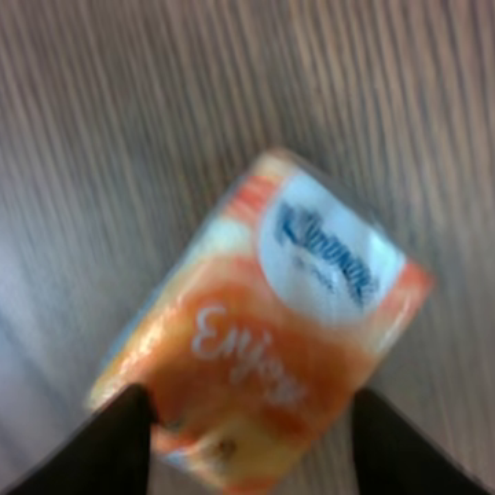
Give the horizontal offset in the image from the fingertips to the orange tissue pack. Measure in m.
0.001 meters right
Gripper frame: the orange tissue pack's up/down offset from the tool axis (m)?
0.017 meters up
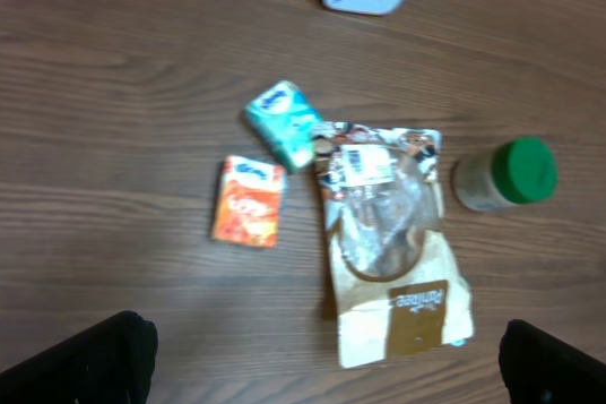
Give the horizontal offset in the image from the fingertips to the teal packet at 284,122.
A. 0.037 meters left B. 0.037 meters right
A
